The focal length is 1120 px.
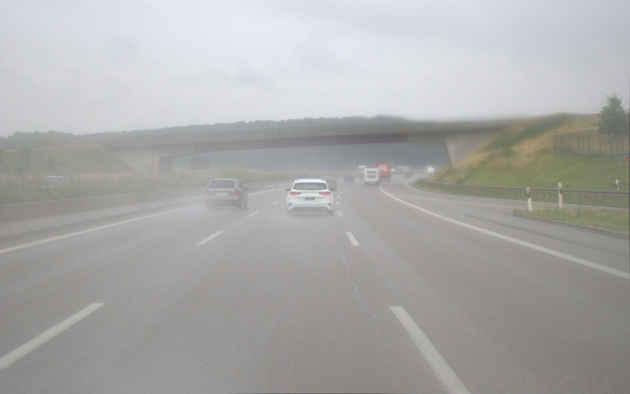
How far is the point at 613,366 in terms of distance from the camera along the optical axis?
930 cm

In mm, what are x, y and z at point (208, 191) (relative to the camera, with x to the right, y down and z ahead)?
(-4410, -45, 47572)

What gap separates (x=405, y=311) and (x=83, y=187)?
26.1m

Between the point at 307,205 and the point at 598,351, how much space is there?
102 feet

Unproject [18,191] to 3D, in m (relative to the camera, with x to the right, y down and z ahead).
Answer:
(-7.70, -0.03, 29.37)

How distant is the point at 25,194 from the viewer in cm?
2980

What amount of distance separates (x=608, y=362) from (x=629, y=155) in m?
54.4

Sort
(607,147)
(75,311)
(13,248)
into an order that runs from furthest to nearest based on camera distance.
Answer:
(607,147) → (13,248) → (75,311)

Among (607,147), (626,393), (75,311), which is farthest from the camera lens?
(607,147)

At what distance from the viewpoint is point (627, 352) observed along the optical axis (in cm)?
980

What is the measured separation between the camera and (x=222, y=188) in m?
47.7

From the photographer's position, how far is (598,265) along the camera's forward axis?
19.5 m

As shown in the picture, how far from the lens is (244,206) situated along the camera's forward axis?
4777 cm

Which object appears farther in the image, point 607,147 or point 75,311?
point 607,147

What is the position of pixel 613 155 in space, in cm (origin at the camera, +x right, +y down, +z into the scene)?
(1655, -208, 6189)

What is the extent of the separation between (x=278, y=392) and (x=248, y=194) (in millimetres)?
39870

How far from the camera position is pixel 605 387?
8.27 m

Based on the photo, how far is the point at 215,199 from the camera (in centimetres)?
4770

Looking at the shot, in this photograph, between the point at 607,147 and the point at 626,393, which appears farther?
the point at 607,147

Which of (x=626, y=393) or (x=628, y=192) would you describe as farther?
(x=628, y=192)

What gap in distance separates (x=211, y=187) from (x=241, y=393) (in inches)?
1570

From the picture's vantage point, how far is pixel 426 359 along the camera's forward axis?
934 centimetres

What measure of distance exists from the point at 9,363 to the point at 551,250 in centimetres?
1633
